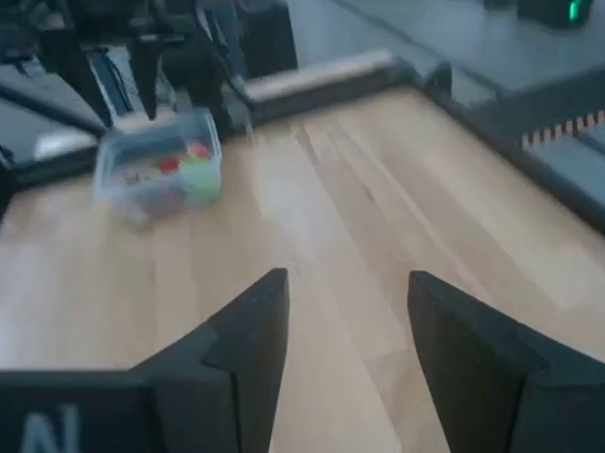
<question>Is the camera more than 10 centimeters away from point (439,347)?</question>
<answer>No</answer>
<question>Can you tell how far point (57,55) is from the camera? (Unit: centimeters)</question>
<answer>38.3 centimeters</answer>
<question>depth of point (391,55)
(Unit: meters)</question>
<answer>0.845 meters</answer>
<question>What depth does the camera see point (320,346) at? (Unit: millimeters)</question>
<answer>391 millimeters</answer>
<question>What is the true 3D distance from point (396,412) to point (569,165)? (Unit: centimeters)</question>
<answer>200.8 centimeters</answer>
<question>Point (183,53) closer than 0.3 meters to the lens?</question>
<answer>No</answer>
